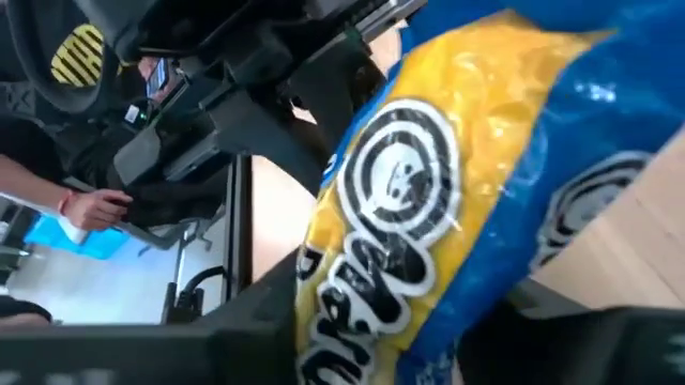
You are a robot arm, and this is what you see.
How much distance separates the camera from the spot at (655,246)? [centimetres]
10.4 cm
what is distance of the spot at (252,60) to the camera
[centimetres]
13.3 cm
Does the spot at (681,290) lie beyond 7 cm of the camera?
yes
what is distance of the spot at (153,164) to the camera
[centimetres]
15.9 cm
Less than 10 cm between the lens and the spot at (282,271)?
yes
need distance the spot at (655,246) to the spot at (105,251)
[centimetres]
314.9 cm
